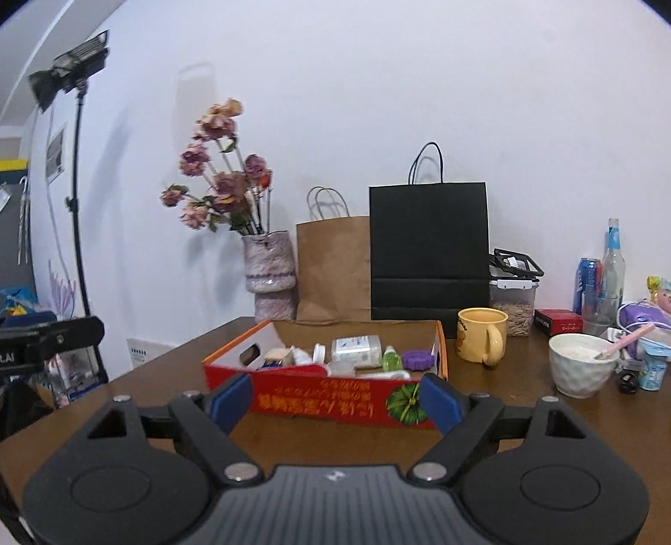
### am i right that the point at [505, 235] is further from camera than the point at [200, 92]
No.

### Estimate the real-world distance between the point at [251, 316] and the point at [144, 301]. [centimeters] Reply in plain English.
From the point at [251, 316] to the point at [144, 301] it is 59.8 centimeters.

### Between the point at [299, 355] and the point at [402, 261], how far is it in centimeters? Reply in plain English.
The point at [402, 261] and the point at [299, 355] sit about 29.1 centimeters from each other.

